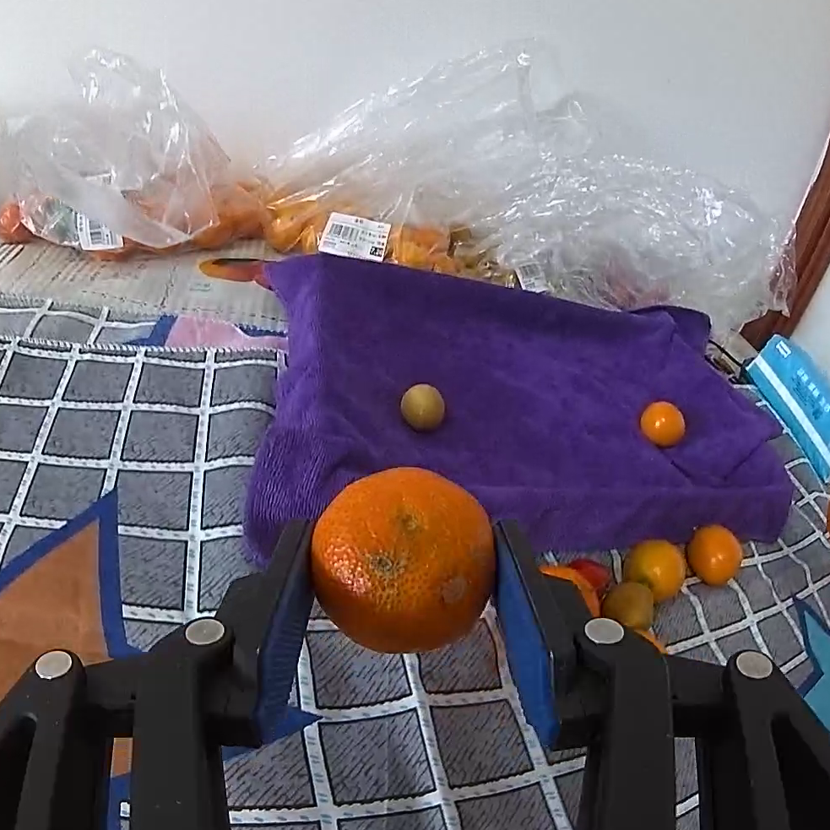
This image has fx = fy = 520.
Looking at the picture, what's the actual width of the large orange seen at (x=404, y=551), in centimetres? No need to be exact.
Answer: 4
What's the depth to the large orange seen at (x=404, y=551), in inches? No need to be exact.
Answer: 4
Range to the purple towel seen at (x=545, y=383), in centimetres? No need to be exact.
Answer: 36
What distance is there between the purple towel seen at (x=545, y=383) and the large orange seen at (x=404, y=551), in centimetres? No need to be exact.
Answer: 29
